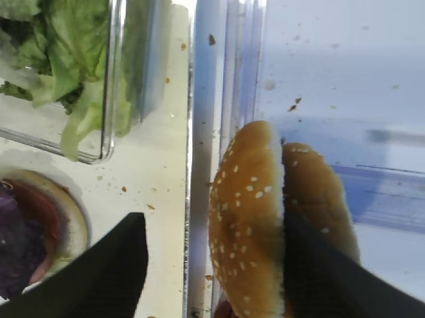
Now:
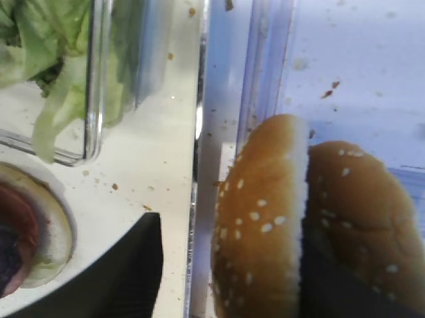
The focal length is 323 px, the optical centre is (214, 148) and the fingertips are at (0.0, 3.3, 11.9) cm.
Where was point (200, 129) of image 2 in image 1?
[191, 136]
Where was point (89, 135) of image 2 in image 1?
[105, 141]
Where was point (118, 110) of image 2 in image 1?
[127, 123]
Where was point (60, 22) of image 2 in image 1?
[83, 56]
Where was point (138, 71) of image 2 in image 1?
[142, 92]
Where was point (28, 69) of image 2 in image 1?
[57, 91]
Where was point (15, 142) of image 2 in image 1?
[47, 147]
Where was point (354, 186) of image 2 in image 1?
[300, 171]
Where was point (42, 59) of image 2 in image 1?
[67, 84]
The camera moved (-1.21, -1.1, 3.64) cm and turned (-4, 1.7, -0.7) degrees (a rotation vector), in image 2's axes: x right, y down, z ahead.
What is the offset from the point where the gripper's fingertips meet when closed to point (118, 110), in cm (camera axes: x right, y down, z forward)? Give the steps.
Same point in image 1: (127, 123)
Lens distortion: small, but the shift is too small to rely on once the turn is undone
Depth by eye ≈ 14.7 cm
Right of the camera = (x − centre x) × depth ÷ focal length = (118 − 214) × 14.7 ÷ 323 = -4.4 cm
Down from the camera = (y − centre y) × depth ÷ focal length = (110 − 148) × 14.7 ÷ 323 = -1.7 cm
Offset = (right, down, depth) − fingertips = (-4.4, -1.7, 14.7) − (0.0, 3.3, 11.9) = (-4.4, -5.0, 2.8) cm
Would the fingertips close on that exact spot? no
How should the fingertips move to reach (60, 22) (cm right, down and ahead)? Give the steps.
Same point in image 1: (83, 56)
Lens distortion: small
With the camera's turn undone = (83, 56) rotated by (4, -1.7, 0.7) degrees = (70, 28)
Shift in x = 70 − 60 = 10 px
Pixels from centre = 70 − 214 = -144 px
Depth = (focal length × move right − pixels from centre × move ahead) ÷ shift = (323 × (-1.21) − (-144) × 3.64) ÷ 10 = (-390.83 − (-524.16)) ÷ 10 = 133.33 ÷ 10 = 13.3 cm
Right of the camera = (x − centre x) × depth ÷ focal length = (60 − 214) × 13.3 ÷ 323 = -6.3 cm
Down from the camera = (y − centre y) × depth ÷ focal length = (22 − 148) × 13.3 ÷ 323 = -5.2 cm
Offset = (right, down, depth) − fingertips = (-6.3, -5.2, 13.3) − (0.0, 3.3, 11.9) = (-6.3, -8.5, 1.4) cm
Would the fingertips close on that exact spot? no
